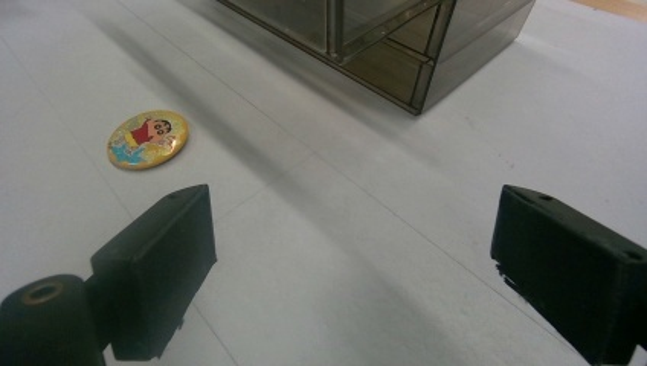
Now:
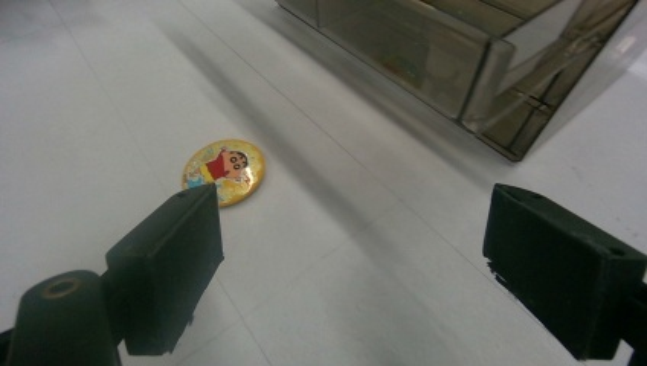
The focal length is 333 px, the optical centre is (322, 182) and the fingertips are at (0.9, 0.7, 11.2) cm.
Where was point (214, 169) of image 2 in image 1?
[139, 136]
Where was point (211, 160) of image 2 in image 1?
[136, 128]
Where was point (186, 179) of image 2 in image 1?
[111, 146]
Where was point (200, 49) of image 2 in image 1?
[130, 36]
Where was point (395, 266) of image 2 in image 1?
[308, 206]
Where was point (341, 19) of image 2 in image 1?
out of view
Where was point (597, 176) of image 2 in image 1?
[486, 123]
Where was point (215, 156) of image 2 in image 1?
[140, 124]
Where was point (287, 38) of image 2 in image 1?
[216, 24]
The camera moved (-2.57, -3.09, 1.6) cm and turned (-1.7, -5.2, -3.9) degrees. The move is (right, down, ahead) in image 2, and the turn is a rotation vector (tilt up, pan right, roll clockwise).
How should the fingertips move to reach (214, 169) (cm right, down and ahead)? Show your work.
In image 1: (139, 136)
Lens distortion: small
Corrected for the turn = (139, 136) rotated by (1.7, 5.2, 3.9) degrees = (179, 117)
Shift in y = 117 - 169 = -52 px
Pixels from centre = 117 - 182 = -65 px
Depth = (focal length × move down - pixels from centre × move ahead) / shift = (333 × (-3.09) - (-65) × 1.6) / (-52) = (-1028.97 - (-104)) / (-52) = -924.97 / (-52) = 17.8 cm
Right of the camera = (x - centre x) × depth / focal length = (214 - 322) × 17.8 / 333 = -5.8 cm
Down from the camera = (y - centre y) × depth / focal length = (169 - 182) × 17.8 / 333 = -0.7 cm
From the fingertips = (right, down, depth) - fingertips = (-5.8, -0.7, 17.8) - (0.9, 0.7, 11.2) = (-6.7, -1.4, 6.6) cm
Between the fingers? no
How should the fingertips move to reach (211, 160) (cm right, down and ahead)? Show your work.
In image 1: (136, 128)
Lens distortion: small
Corrected for the turn = (136, 128) rotated by (1.7, 5.2, 3.9) degrees = (177, 109)
Shift in y = 109 - 160 = -51 px
Pixels from centre = 109 - 182 = -73 px
Depth = (focal length × move down - pixels from centre × move ahead) / shift = (333 × (-3.09) - (-73) × 1.6) / (-51) = (-1028.97 - (-116.8)) / (-51) = -912.17 / (-51) = 17.9 cm
Right of the camera = (x - centre x) × depth / focal length = (211 - 322) × 17.9 / 333 = -6.0 cm
Down from the camera = (y - centre y) × depth / focal length = (160 - 182) × 17.9 / 333 = -1.2 cm
From the fingertips = (right, down, depth) - fingertips = (-6.0, -1.2, 17.9) - (0.9, 0.7, 11.2) = (-6.9, -1.9, 6.7) cm
Between the fingers? no
